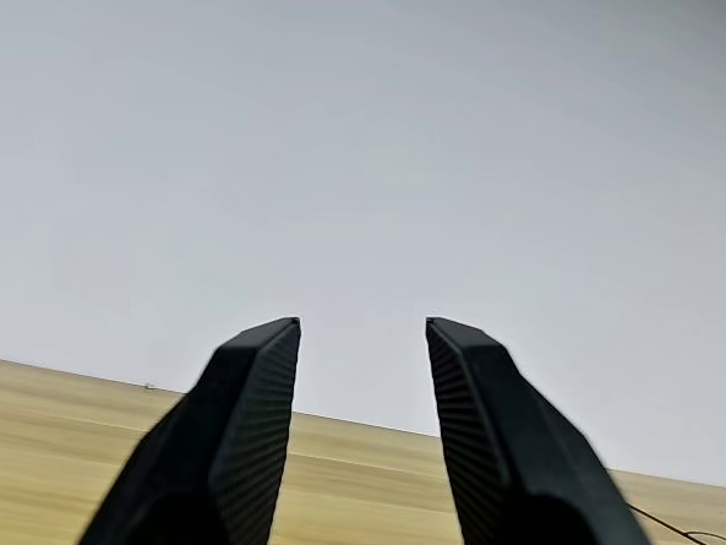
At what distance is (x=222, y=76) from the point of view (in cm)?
66.1

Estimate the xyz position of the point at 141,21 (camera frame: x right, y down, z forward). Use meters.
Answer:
(-0.372, -0.421, 0.645)

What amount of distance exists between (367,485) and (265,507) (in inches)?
16.86

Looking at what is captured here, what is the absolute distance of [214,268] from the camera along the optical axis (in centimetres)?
66.5

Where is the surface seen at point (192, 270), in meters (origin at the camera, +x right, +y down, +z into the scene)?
(-0.302, -0.004, 0.662)

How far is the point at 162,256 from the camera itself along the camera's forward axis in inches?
25.91

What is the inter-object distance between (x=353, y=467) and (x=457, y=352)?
1.565 ft

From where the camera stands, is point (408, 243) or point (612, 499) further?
point (408, 243)

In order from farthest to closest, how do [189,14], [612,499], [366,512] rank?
[189,14] > [366,512] > [612,499]

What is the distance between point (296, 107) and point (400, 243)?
301mm

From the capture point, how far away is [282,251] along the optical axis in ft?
2.212

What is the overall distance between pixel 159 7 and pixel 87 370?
0.632 m

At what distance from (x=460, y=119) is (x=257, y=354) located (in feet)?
2.351

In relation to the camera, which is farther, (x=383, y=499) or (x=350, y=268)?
(x=350, y=268)

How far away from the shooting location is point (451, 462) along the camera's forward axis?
0.243ft

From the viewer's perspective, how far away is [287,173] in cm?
67.5

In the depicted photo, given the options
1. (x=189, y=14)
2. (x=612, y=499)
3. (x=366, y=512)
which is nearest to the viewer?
(x=612, y=499)

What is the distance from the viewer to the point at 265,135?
66.9cm

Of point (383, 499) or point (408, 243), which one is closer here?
point (383, 499)

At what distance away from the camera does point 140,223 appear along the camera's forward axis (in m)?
0.655

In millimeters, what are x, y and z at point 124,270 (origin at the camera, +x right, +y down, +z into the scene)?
(-417, -4, 653)

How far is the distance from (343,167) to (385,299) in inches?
9.92

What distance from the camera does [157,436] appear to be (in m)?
0.059
